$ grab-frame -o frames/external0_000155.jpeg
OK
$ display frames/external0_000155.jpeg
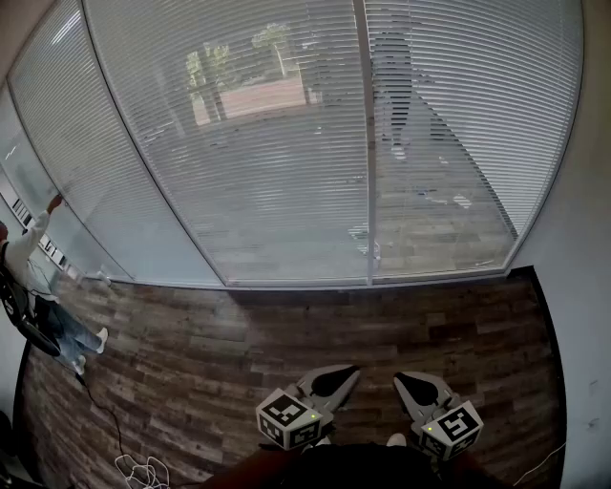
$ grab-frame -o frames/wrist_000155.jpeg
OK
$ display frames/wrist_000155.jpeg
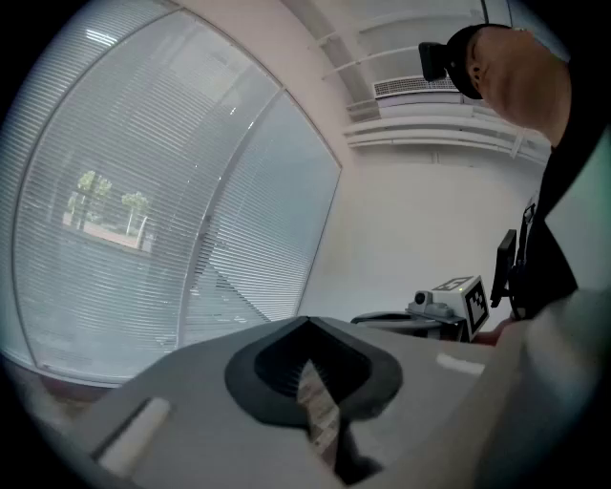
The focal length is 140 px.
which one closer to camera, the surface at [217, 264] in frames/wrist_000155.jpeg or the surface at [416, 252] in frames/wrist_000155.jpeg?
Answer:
the surface at [217, 264] in frames/wrist_000155.jpeg
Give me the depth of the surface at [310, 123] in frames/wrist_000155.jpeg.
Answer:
112.6 cm
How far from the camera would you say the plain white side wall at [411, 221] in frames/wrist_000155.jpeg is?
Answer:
126.1 cm
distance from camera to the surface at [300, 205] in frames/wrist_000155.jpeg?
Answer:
124.5 cm
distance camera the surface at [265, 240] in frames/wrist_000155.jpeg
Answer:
104.0 cm
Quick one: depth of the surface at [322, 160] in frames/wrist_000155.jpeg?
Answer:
136.6 cm
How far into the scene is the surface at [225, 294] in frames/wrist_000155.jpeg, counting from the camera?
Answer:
85.5 cm
